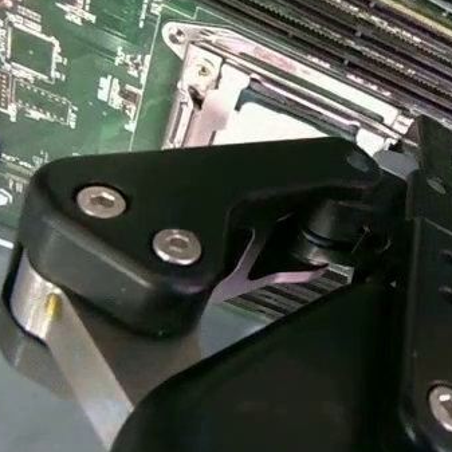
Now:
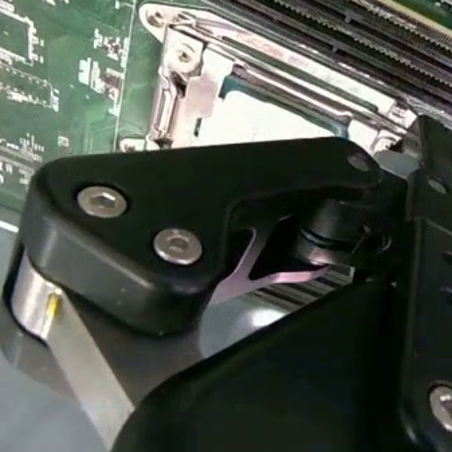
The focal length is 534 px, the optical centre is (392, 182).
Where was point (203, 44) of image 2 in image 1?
[221, 59]
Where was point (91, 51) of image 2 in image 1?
[112, 68]
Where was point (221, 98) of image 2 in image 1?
[237, 110]
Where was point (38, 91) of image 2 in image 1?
[56, 109]
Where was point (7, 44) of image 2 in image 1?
[31, 63]
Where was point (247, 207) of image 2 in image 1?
on the gripper
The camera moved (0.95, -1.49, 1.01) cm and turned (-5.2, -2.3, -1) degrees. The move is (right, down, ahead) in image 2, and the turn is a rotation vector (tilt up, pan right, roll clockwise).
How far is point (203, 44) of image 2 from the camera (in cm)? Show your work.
Match in image 1: (221, 59)
Lens distortion: small
With the camera's turn undone = (221, 59) rotated by (5.2, 2.3, 1) degrees = (243, 6)
Shift in x = 243 - 203 = 40 px
Pixels from centre = 243 - 392 = -149 px
Depth = (focal length * move right - pixels from centre * move ahead) / shift = (534 * 0.95 - (-149) * 1.01) / 40 = (507.3 - (-150.49)) / 40 = 657.79 / 40 = 16.4 cm
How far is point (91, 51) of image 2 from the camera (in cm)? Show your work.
Match in image 1: (112, 68)
Lens distortion: small
With the camera's turn undone = (112, 68) rotated by (5.2, 2.3, 1) degrees = (135, 14)
Shift in x = 135 - 91 = 44 px
Pixels from centre = 135 - 392 = -257 px
Depth = (focal length * move right - pixels from centre * move ahead) / shift = (534 * 0.95 - (-257) * 1.01) / 44 = (507.3 - (-259.57)) / 44 = 766.87 / 44 = 17.4 cm
